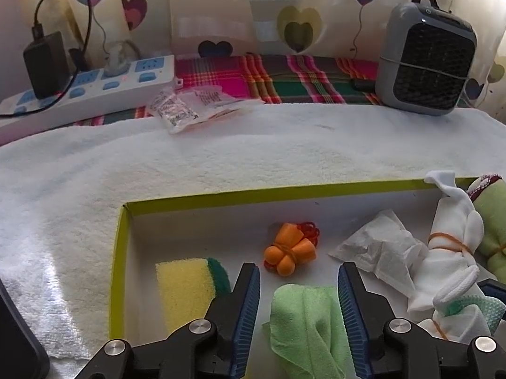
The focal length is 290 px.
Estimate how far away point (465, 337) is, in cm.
9.9
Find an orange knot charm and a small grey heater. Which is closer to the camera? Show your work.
Orange knot charm: pixel (293, 247), depth ≈ 15.2 cm
Small grey heater: pixel (429, 46), depth ≈ 26.0 cm
Depths: 15.2 < 26.0
Closer to the camera: orange knot charm
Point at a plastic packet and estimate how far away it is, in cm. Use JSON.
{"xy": [194, 105], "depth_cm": 23.8}
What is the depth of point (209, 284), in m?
0.113
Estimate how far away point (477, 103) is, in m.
0.484
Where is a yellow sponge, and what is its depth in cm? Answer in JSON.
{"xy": [189, 285], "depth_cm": 11.1}
